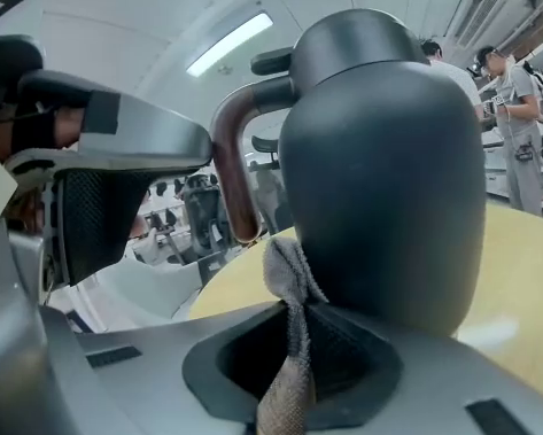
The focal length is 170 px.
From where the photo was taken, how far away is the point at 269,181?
1018 mm

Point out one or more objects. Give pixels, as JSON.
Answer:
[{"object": "kettle", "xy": [387, 179]}]

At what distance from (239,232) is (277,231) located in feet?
2.717

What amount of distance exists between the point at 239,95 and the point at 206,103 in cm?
405.5

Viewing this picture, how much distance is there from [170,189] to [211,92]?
6.522 ft

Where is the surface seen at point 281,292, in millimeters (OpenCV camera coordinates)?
(5, 45, 101)

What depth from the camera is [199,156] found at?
12.1 cm

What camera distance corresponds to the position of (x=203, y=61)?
1.611 meters

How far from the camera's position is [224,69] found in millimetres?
1885

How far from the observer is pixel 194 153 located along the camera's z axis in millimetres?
118

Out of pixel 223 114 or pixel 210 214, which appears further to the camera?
pixel 210 214

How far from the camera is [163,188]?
94.66 inches

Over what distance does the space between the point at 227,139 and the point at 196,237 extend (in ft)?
5.381

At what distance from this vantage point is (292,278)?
102mm

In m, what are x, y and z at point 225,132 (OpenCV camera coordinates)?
(-0.035, -0.061, 0.119)

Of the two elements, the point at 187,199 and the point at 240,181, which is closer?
the point at 240,181

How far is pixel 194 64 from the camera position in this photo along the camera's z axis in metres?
1.635
